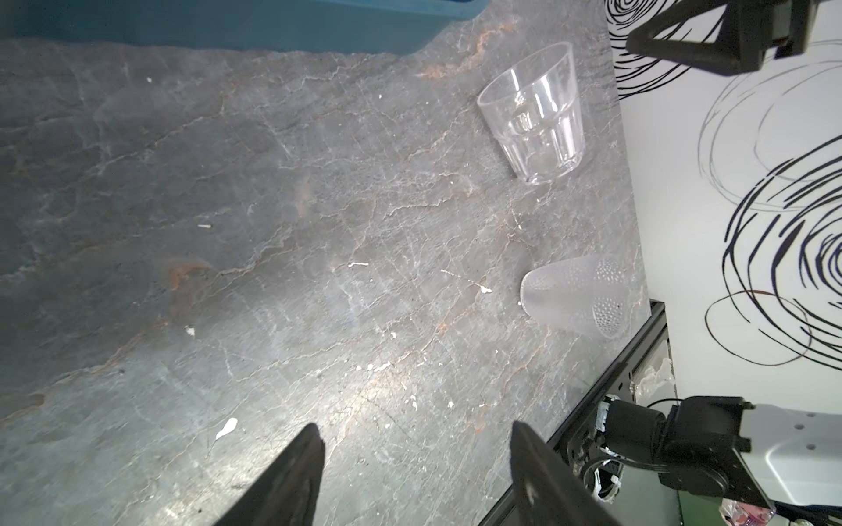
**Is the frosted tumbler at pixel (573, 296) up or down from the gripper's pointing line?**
It's down in the gripper's frame.

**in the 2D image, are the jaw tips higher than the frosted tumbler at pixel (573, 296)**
No.

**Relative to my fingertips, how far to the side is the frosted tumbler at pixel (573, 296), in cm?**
About 14.2 cm to the right, I think.

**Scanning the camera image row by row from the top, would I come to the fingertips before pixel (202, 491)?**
Yes.

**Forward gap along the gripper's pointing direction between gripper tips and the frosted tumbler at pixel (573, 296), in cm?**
Still 16.0 cm.

